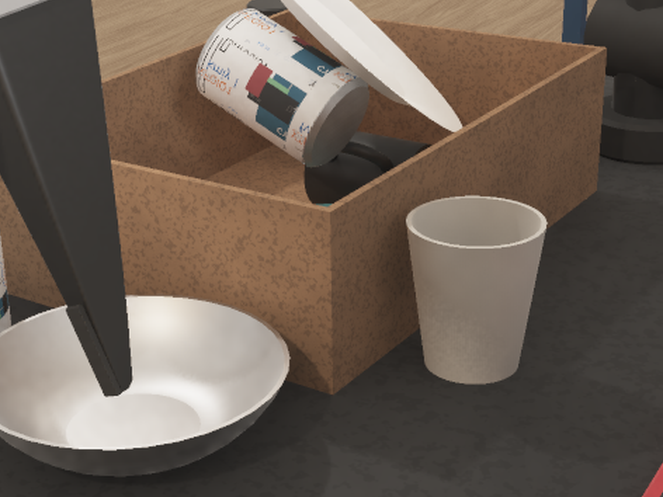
Where along the depth axis is the can near <281, 87>, counting from the camera? Roughly is fine. Reply in plain English. -> About 948 mm from the camera.
Where along the depth axis is pixel <25, 301>, counting from the camera? Roughly is fine. Reply in plain English. -> About 950 mm from the camera.
Where along the depth axis is the plate near <346, 30>, counting from the camera? Roughly is fine. Reply in plain English. -> About 1059 mm from the camera.
Where along the depth axis is the cup near <474, 284>, counting from the camera? Roughly is fine. Reply in plain English. -> About 796 mm from the camera.
